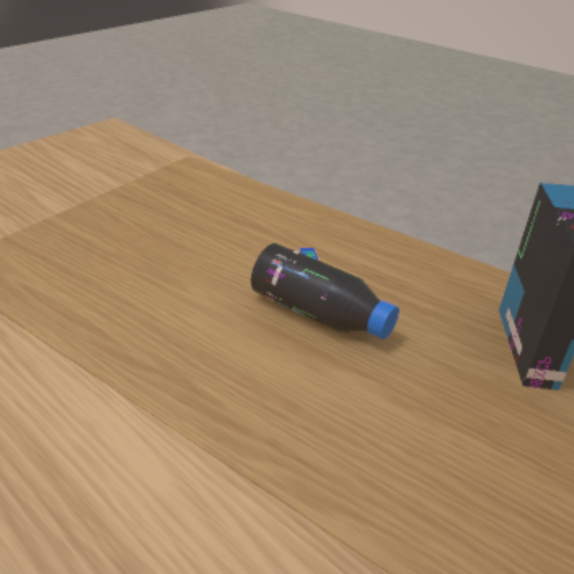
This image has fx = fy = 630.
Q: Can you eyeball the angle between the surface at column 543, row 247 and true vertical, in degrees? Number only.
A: 0
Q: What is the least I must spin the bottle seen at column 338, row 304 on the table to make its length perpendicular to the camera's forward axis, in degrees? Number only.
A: 35
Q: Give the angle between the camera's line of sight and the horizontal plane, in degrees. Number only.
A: 34
